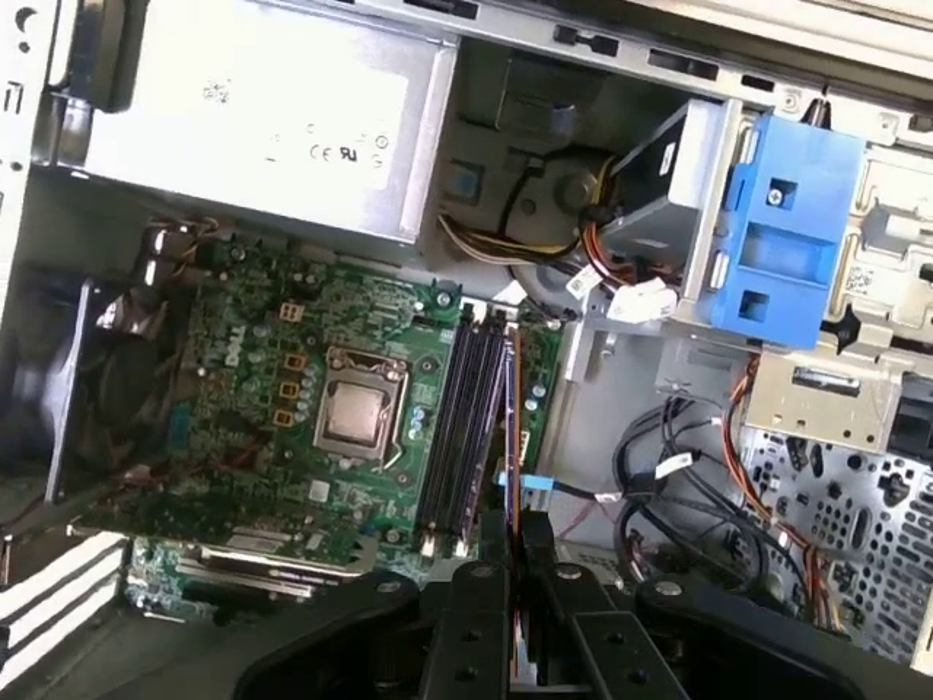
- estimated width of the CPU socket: 0.05 m.
